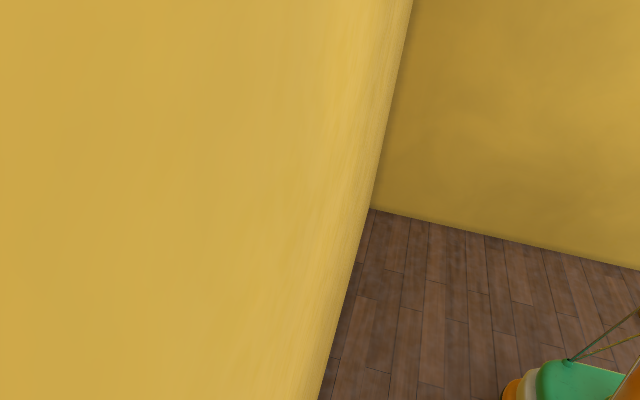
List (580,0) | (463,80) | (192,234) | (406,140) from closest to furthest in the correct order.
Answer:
(192,234)
(580,0)
(463,80)
(406,140)

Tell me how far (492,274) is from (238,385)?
1908 mm

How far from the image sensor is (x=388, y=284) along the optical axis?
6.080 ft

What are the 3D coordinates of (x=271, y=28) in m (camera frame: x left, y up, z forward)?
(0.019, 0.066, 0.172)

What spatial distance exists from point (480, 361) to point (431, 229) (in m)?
0.734

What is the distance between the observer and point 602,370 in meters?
1.258

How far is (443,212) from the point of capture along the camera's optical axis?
7.158 feet

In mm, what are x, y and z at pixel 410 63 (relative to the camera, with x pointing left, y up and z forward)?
(-372, 560, 1823)

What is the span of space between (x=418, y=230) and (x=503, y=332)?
62.4 centimetres

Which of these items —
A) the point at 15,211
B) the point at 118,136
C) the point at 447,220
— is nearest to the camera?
the point at 15,211

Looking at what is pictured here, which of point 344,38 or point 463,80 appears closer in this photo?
point 344,38

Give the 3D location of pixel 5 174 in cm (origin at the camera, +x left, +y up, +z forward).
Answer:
(4.8, 0.4, 6.8)

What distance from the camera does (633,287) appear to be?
6.558 ft

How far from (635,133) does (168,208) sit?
2107 mm

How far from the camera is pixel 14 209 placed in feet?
0.232

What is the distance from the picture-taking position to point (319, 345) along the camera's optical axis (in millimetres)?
903

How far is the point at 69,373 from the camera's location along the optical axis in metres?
0.095

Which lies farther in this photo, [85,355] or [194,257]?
[194,257]

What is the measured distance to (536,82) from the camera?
1747 mm

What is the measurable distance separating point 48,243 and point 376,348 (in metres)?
1.620

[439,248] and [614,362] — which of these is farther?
[439,248]

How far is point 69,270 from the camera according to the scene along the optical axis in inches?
3.44

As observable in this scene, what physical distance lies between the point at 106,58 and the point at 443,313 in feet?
5.966
